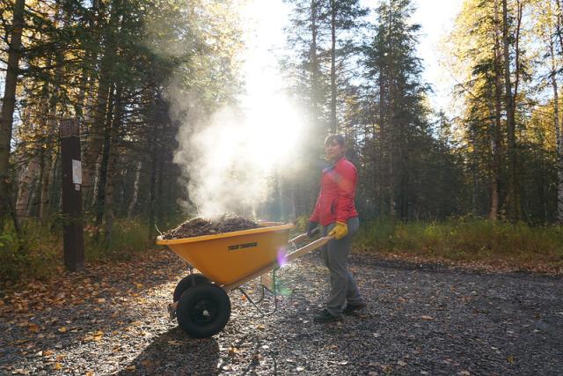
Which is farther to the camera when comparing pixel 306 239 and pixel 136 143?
pixel 136 143

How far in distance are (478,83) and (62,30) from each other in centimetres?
1678

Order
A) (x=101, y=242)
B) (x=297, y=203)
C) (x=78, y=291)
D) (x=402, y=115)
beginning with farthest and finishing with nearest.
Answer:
(x=297, y=203)
(x=402, y=115)
(x=101, y=242)
(x=78, y=291)

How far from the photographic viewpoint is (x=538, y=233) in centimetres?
944

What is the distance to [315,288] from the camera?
19.1ft

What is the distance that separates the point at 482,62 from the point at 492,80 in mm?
758

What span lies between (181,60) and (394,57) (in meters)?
11.4

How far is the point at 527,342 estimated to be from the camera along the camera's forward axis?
3.56 m

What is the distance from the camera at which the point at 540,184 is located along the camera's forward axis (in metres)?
16.8

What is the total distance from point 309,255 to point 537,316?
622 cm

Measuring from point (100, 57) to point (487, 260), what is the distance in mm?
9960

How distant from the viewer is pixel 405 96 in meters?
17.6

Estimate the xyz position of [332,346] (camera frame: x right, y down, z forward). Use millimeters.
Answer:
(508, 1589, 3383)

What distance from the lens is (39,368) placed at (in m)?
2.93

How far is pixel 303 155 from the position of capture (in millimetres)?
17656

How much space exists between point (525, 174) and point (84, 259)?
13161 mm

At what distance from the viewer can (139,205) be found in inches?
831

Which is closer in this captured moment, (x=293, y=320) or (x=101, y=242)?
(x=293, y=320)

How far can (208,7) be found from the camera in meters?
12.8

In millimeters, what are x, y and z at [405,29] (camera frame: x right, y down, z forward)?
(6100, -7759, 16516)

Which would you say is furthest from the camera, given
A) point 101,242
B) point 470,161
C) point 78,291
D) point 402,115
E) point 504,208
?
point 470,161

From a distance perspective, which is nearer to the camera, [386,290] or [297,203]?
[386,290]

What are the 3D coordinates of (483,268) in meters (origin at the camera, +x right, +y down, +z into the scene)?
(4.78, 1.90, 7.98)
